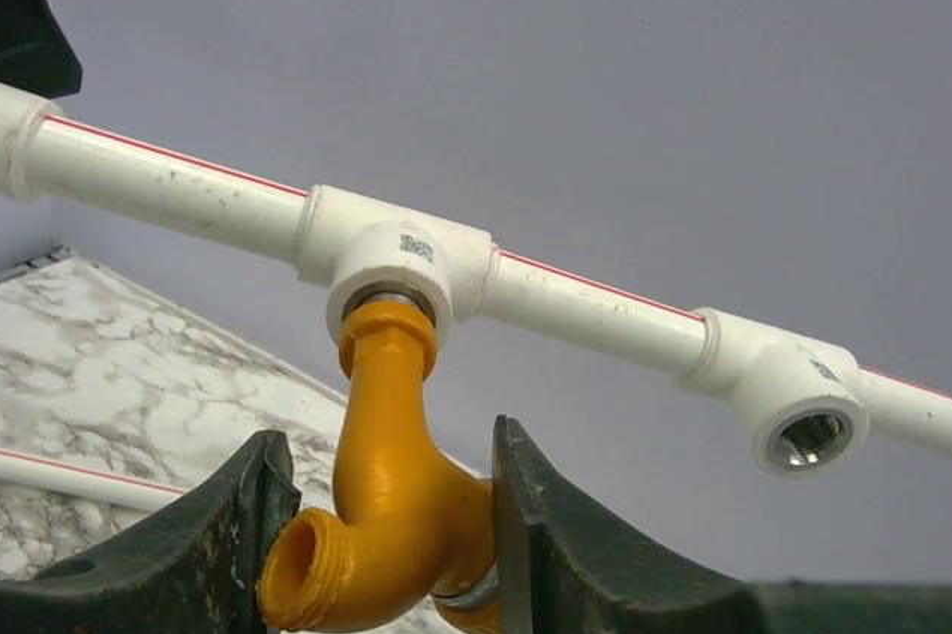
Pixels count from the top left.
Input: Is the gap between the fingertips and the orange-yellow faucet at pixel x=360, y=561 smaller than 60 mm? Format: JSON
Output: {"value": true}
